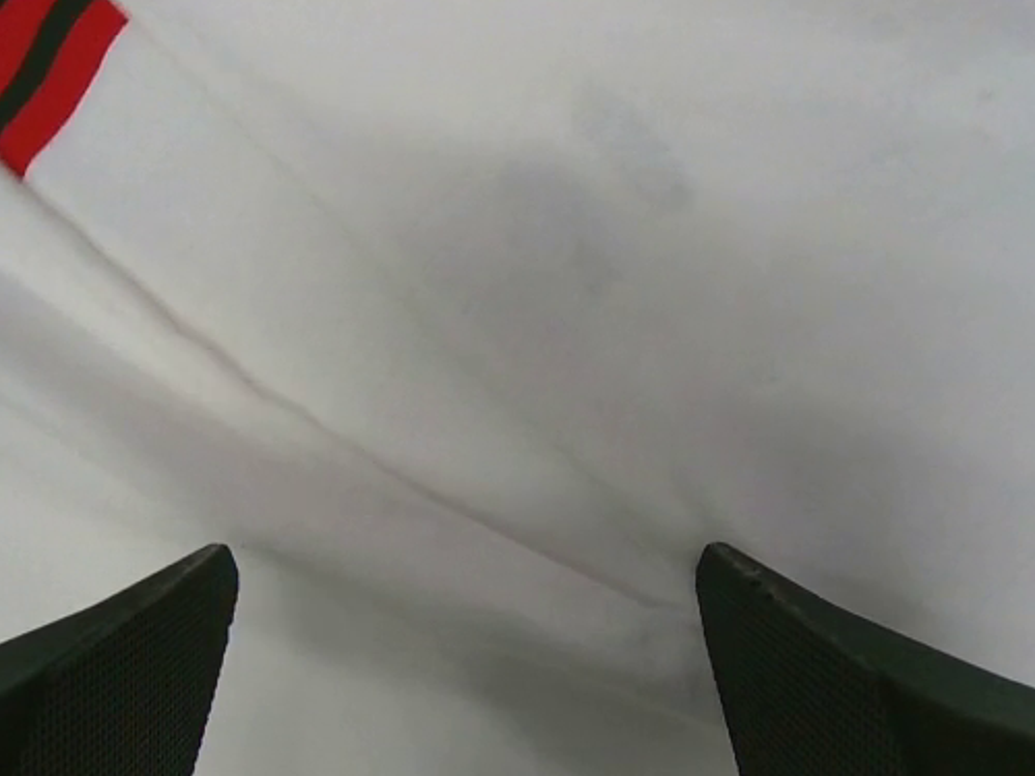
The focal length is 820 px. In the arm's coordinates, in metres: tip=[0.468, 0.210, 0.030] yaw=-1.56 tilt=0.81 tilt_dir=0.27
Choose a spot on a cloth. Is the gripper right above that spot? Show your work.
Cloth: pixel (464, 288)
Where the gripper would land: (486, 546)
Offset right in the picture ≈ -0.004 m
Offset up in the picture ≈ 0.051 m
Picture right, in the arm's axes = (cos(yaw), sin(yaw)) = (cos(-1.56), sin(-1.56)) = (0.011, -1.000)
Picture up, in the arm's axes = (-sin(yaw), cos(yaw)) = (1.000, 0.011)
Move = offset right * picture right + offset up * picture up = -0.004 * (0.011, -1.000) + 0.051 * (1.000, 0.011) = (0.051, 0.005) m
Goal = tip + move = (0.468, 0.210) + (0.051, 0.005) = (0.519, 0.215) m
Length of the move = sqrt(0.051^2 + 0.005^2) = 0.051 m
Lined up (within 0.02 m)? 0.051 >= 0.02, so no
